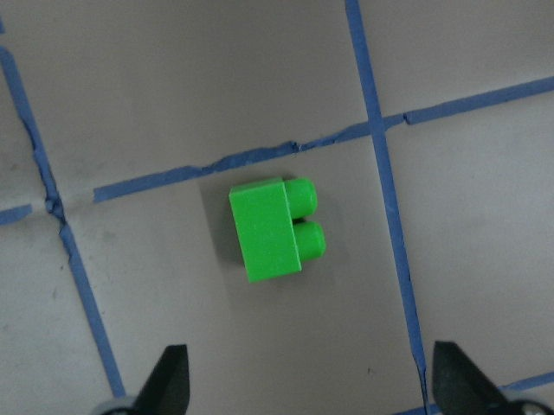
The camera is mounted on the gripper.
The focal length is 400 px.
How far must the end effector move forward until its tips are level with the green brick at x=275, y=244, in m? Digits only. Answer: 0.114
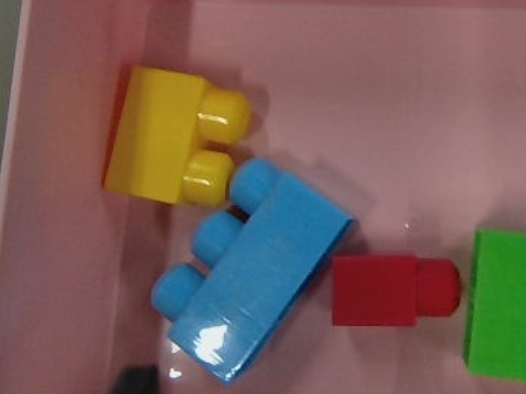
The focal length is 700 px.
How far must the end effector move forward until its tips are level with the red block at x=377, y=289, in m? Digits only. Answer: 0.154
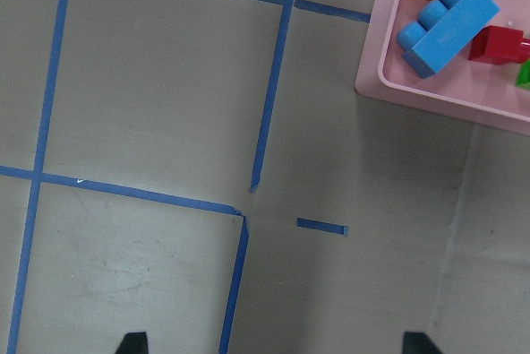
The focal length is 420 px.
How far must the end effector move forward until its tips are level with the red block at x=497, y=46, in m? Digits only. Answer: 0.297
